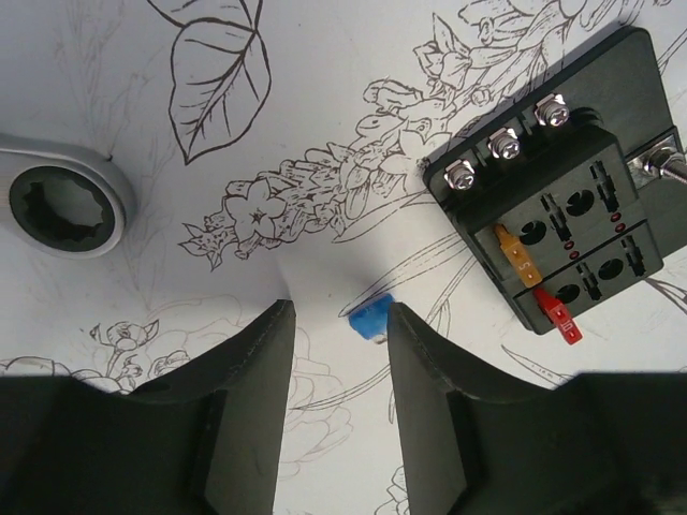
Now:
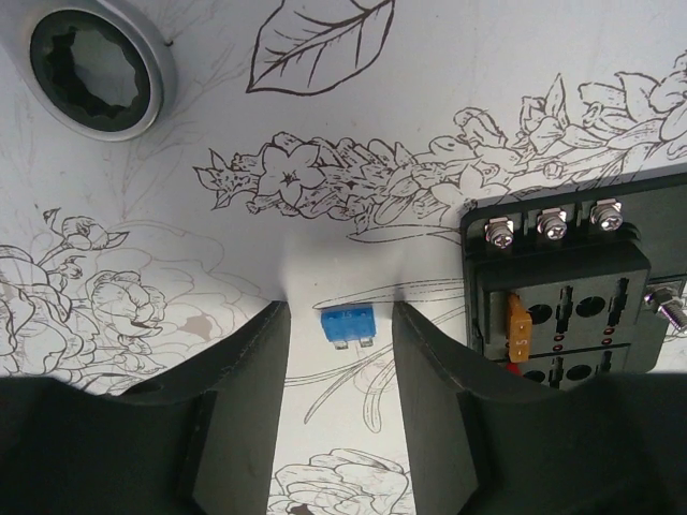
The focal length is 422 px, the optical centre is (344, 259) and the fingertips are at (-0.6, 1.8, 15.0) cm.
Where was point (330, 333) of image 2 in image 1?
[364, 332]
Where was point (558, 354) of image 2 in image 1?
[579, 260]
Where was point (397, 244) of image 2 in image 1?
[379, 228]
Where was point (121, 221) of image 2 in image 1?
[148, 313]
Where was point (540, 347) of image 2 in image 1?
[556, 261]
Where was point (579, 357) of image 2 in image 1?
[601, 255]
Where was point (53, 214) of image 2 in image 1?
[96, 330]
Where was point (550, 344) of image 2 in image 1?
[564, 255]
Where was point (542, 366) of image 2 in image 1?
[570, 279]
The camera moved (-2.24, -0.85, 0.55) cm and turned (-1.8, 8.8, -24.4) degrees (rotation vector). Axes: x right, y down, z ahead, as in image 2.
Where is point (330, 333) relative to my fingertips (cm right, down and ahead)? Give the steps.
In image 1: (364, 332)
Lens distortion: small
With the camera's turn undone = (364, 332) rotated by (1.8, -8.8, 24.4) degrees = (272, 308)
Shift in x = 272 - 330 = -58 px
Pixels from centre = 272 - 344 = -72 px
Depth = (focal length * move right - pixels from centre * move ahead) / shift = (422 * (-2.24) - (-72) * 0.55) / (-58) = (-945.28 - (-39.6)) / (-58) = -905.68 / (-58) = 15.6 cm
Right of the camera = (x - centre x) * depth / focal length = (330 - 344) * 15.6 / 422 = -0.5 cm
Down from the camera = (y - centre y) * depth / focal length = (333 - 259) * 15.6 / 422 = 2.7 cm
Offset = (right, down, depth) - fingertips = (-0.5, 2.7, 15.6) - (-0.6, 1.8, 15.0) = (0.1, 0.9, 0.6) cm
Would the fingertips close on that exact spot? maybe
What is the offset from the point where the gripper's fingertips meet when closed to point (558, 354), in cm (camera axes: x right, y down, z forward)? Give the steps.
In image 1: (579, 260)
Lens distortion: small
With the camera's turn undone = (579, 260) rotated by (1.8, -8.8, 24.4) degrees = (485, 325)
Shift in x = 485 - 558 = -73 px
Pixels from centre = 485 - 344 = 141 px
Depth = (focal length * move right - pixels from centre * move ahead) / shift = (422 * (-2.24) - 141 * 0.55) / (-73) = (-945.28 - 77.55) / (-73) = -1022.83 / (-73) = 14.0 cm
Right of the camera = (x - centre x) * depth / focal length = (558 - 344) * 14.0 / 422 = 7.1 cm
Down from the camera = (y - centre y) * depth / focal length = (354 - 259) * 14.0 / 422 = 3.2 cm
Offset = (right, down, depth) - fingertips = (7.1, 3.2, 14.0) - (-0.6, 1.8, 15.0) = (7.7, 1.4, -1.0) cm
Would the fingertips close on that exact spot? no
